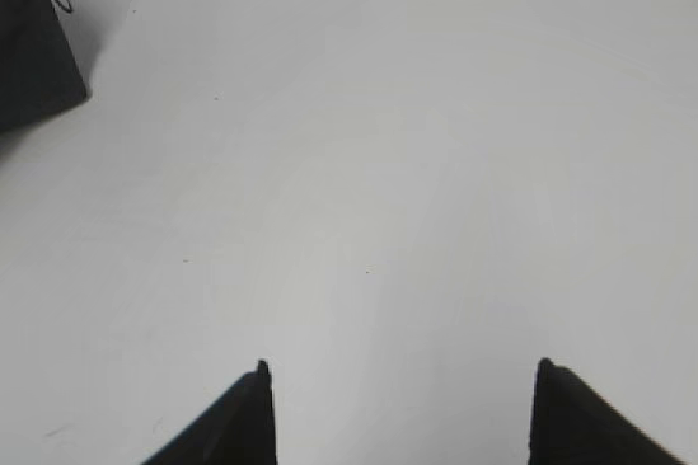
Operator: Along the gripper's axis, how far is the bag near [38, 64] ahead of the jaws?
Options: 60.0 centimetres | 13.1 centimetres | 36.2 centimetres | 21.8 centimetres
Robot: 36.2 centimetres
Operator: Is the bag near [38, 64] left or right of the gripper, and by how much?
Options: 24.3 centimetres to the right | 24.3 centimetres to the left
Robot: 24.3 centimetres to the left
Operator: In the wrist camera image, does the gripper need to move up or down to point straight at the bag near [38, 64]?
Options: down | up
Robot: up
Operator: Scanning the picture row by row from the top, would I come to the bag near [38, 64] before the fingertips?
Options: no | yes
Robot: yes
